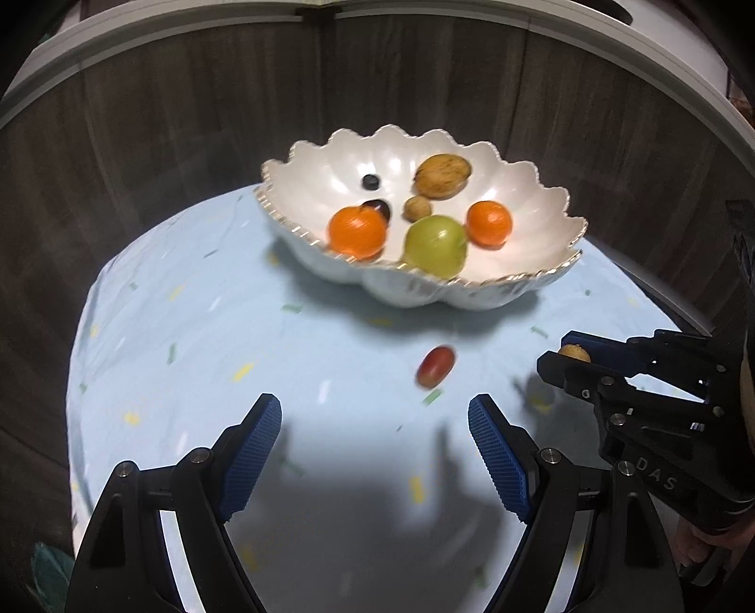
Q: What's the end-to-end length of the tomato? Give it in cm.
A: Approximately 3.0 centimetres.
Q: To pick up the tomato, how wide is it across? Give it in cm.
A: Around 1.8 centimetres, I'd say.
Q: Quick one: depth of the bowl? Give it in cm.
A: I'd estimate 15.1 centimetres.
